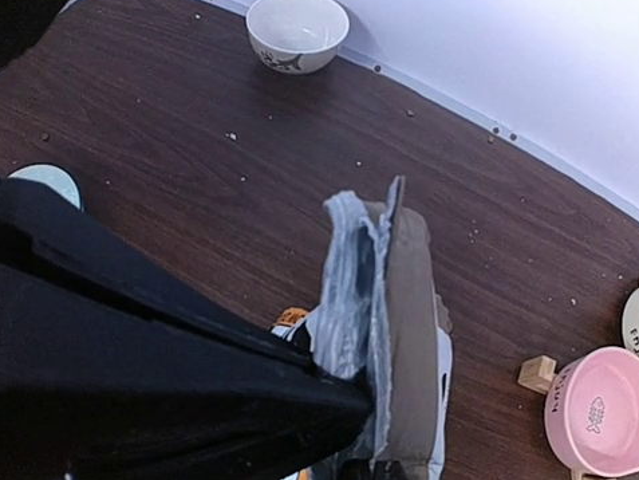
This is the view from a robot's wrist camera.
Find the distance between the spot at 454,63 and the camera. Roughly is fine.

Approx. 51 cm.

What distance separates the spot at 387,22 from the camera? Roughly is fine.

Approx. 51 cm.

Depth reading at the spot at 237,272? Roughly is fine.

Approx. 42 cm.

